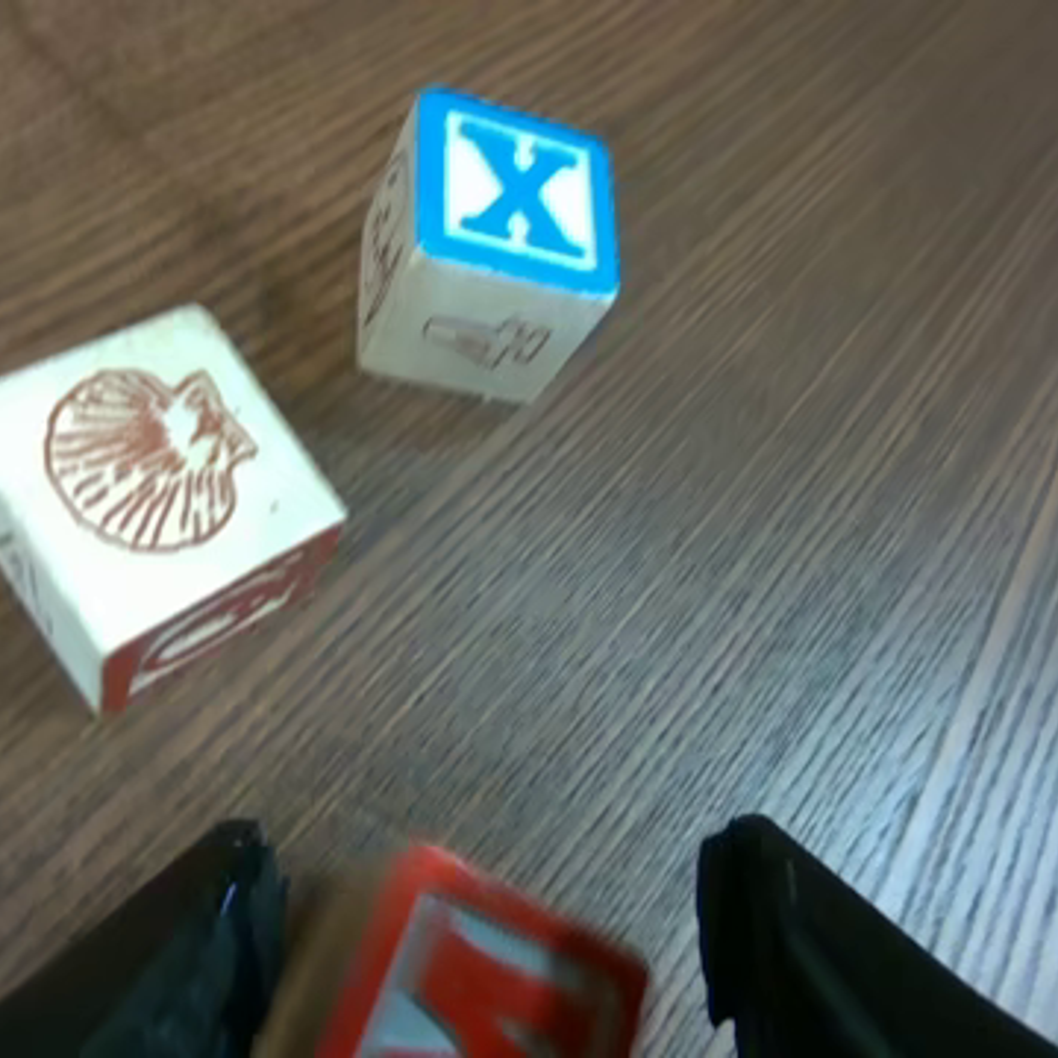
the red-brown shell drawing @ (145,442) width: 0.8 inches
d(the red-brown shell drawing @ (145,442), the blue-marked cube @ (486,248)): 2.1 inches
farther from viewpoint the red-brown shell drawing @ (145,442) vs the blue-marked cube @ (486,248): the blue-marked cube
